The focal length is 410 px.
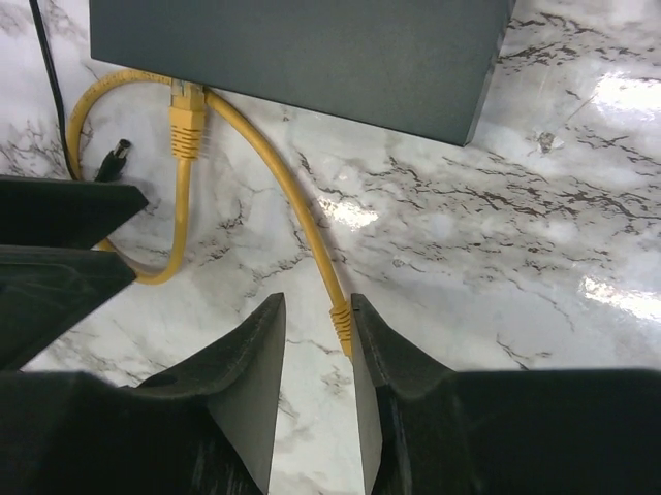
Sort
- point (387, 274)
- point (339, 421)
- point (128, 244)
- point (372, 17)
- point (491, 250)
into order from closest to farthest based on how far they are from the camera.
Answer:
point (372, 17) < point (491, 250) < point (387, 274) < point (339, 421) < point (128, 244)

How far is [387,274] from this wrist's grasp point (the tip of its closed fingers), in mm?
38

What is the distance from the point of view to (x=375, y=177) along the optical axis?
0.531 feet

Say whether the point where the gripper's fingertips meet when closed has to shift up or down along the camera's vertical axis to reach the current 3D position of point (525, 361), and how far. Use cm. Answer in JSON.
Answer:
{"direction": "down", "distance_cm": 2.5}

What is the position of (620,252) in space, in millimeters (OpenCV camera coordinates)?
(96, 1, 135)

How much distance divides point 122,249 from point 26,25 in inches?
5.03

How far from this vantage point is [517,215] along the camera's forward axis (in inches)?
5.68

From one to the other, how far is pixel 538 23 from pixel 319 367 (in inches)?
6.59

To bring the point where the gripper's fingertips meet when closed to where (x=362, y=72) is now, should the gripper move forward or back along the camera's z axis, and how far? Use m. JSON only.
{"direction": "back", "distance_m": 0.022}

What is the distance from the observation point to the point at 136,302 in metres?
0.246

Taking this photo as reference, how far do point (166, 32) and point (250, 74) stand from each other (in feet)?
0.130

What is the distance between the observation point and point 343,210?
0.563 ft

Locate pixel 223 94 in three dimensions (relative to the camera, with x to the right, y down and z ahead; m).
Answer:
(-0.048, -0.068, 0.177)

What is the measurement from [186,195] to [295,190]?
0.055 meters

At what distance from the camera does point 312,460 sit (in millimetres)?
226

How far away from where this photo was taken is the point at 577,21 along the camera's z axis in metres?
0.121

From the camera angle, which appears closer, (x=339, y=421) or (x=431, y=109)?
(x=431, y=109)

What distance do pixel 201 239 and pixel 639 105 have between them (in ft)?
0.614

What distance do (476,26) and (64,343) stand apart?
12.92 inches

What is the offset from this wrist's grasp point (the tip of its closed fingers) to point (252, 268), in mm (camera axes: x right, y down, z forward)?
(-34, -10, 52)

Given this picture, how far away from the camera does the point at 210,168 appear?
193 mm

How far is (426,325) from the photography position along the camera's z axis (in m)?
0.172

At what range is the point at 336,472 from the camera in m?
0.221

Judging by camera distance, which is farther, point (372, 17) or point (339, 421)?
point (339, 421)

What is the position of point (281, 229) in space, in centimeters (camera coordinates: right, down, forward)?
(-2.4, -0.9, 18.7)

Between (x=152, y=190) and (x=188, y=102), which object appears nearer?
(x=188, y=102)

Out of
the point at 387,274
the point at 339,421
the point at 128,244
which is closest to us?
the point at 387,274
